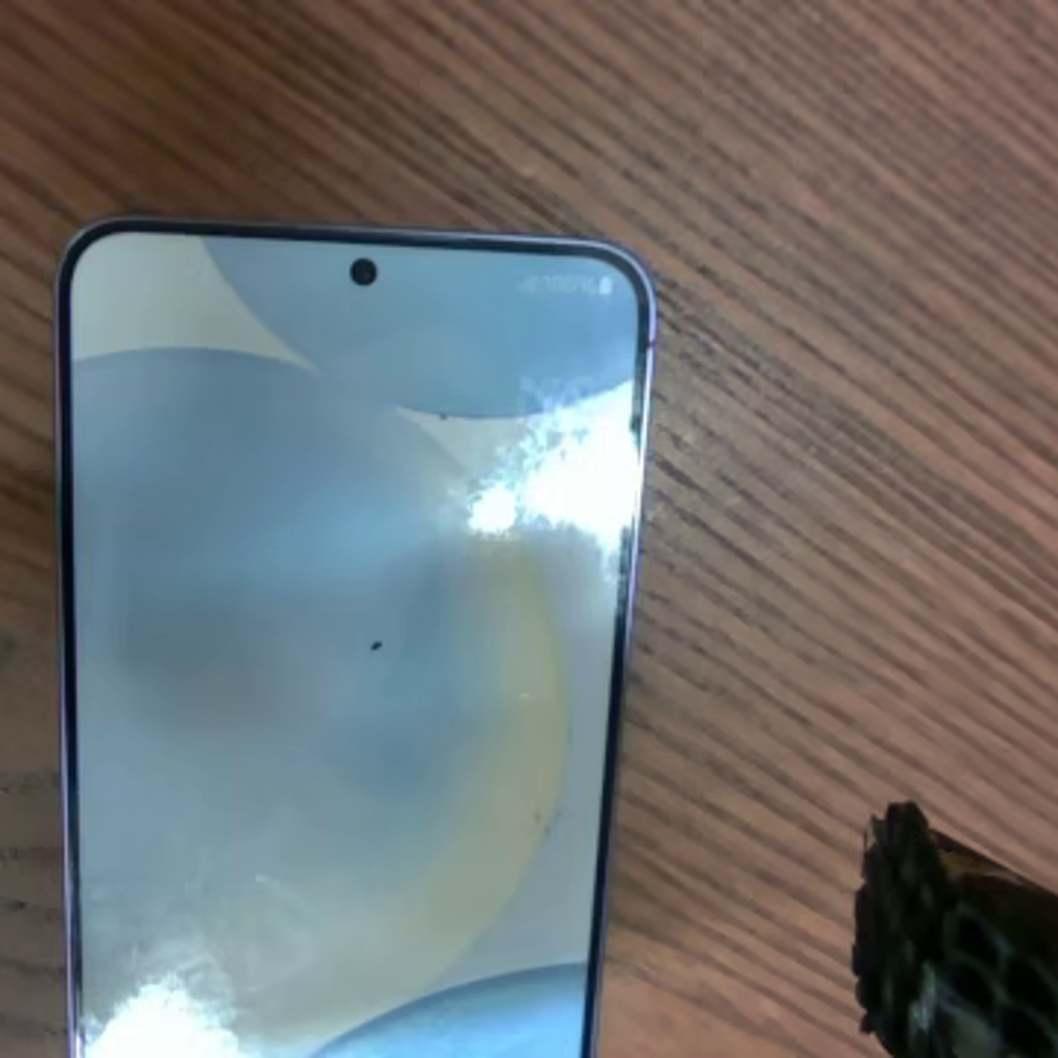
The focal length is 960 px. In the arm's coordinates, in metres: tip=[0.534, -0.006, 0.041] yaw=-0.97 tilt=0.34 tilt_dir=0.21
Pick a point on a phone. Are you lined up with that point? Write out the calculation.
Phone: pixel (351, 398)
Going straight down, the gripper lands at: (381, 742)
Gap right in the image ≈ -0.004 m
Gap up in the image ≈ 0.047 m
Image right, in the arm's axes = (cos(yaw), sin(yaw)) = (cos(-0.97), sin(-0.97)) = (0.565, -0.825)
Image up, in the arm's axes = (-sin(yaw), cos(yaw)) = (0.825, 0.565)
Move = gap right · image right + gap up · image up = -0.004 · (0.565, -0.825) + 0.047 · (0.825, 0.565) = (0.037, 0.030) m
Goal = tip + move = (0.534, -0.006) + (0.037, 0.030) = (0.571, 0.024) m
Distance to move = √(0.037² + 0.030²) = 0.048 m
Lined up (within 0.02 m)? 0.048 ≥ 0.02, so no
